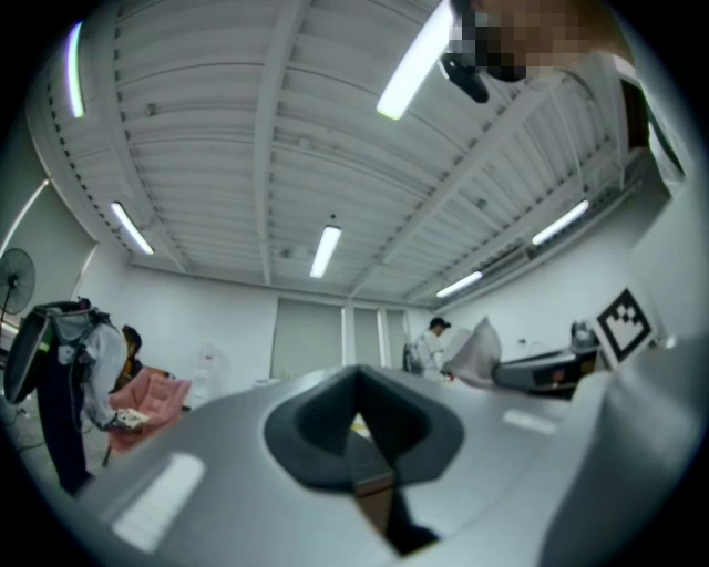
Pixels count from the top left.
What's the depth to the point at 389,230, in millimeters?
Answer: Estimated at 2348 mm.
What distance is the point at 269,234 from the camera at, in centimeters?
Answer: The depth is 226.5 cm.
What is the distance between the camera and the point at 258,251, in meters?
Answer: 2.613 m, roughly.
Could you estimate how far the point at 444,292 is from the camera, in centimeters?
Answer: I'd estimate 365.8 cm.
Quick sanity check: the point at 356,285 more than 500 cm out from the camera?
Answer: nope
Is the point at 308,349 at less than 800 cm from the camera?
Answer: yep
